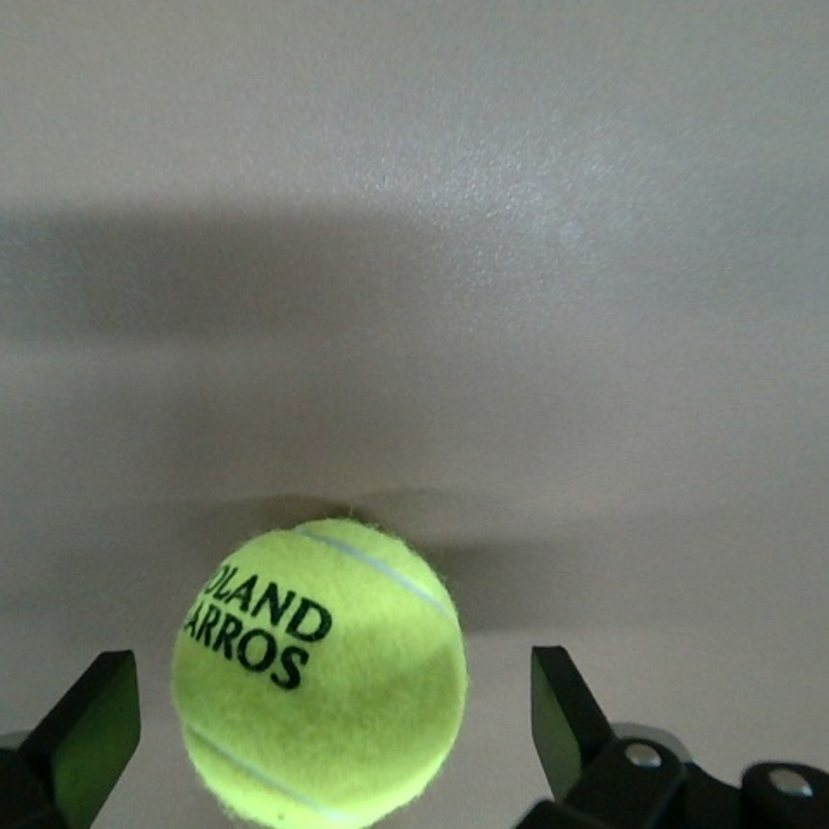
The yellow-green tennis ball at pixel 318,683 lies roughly 0.034 m from the fingertips.
